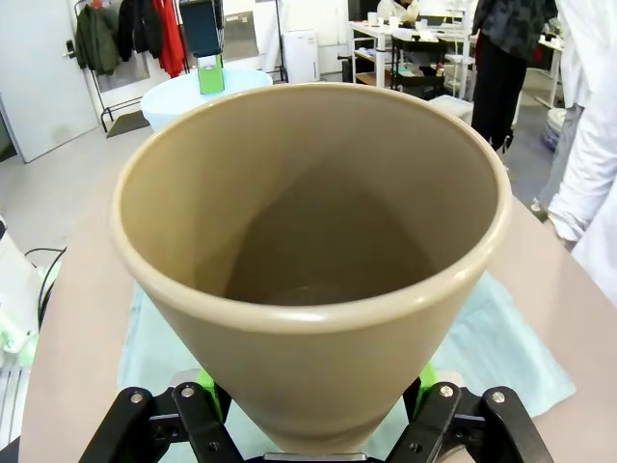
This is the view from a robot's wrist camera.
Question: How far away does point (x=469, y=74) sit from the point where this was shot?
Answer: 2.54 m

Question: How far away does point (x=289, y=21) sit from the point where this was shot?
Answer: 3.13 m

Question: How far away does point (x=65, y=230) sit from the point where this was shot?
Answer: 1.89 m

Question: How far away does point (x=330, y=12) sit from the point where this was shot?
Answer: 3.15 m

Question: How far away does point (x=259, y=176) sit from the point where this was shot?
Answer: 0.11 m

